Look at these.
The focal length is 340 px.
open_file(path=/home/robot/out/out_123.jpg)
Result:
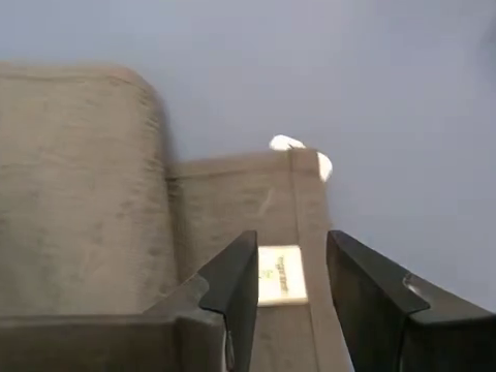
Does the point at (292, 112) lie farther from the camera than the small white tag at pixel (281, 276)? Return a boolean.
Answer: True
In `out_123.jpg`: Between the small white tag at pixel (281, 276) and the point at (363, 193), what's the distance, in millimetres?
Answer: About 66 millimetres
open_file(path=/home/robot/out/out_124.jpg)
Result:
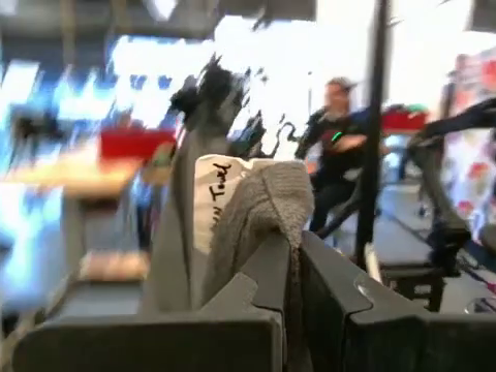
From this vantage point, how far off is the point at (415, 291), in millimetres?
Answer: About 853 millimetres
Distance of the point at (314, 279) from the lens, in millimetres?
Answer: About 78 millimetres
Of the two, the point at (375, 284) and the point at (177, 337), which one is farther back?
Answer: The point at (375, 284)
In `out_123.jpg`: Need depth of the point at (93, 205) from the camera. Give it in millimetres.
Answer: About 167 millimetres
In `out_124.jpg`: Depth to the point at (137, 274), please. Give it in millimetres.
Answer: About 1039 millimetres
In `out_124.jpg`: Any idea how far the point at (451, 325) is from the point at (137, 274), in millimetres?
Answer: About 1099 millimetres
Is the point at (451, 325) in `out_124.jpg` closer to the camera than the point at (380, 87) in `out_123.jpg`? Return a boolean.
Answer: True
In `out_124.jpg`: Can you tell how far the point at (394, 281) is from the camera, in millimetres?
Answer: About 839 millimetres
